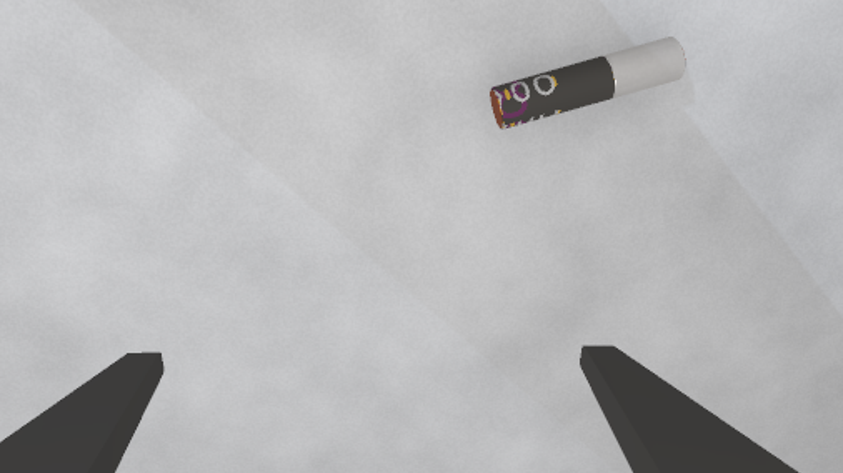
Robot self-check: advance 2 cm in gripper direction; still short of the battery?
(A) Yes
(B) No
(A)
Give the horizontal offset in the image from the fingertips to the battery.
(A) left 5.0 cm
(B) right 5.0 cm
(B)
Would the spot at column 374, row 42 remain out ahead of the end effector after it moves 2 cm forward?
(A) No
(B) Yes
(B)
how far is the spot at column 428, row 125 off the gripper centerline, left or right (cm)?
right 1.4 cm
